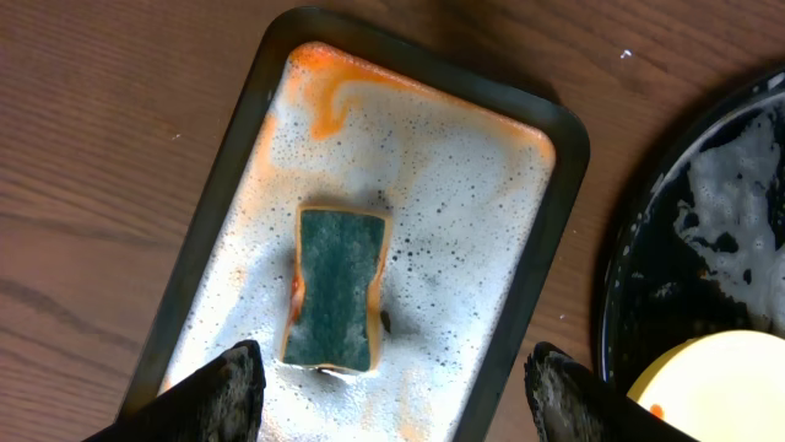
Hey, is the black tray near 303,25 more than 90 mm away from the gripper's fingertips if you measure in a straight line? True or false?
true
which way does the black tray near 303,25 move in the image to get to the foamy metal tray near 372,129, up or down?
down
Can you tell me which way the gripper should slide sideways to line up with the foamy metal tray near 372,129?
left
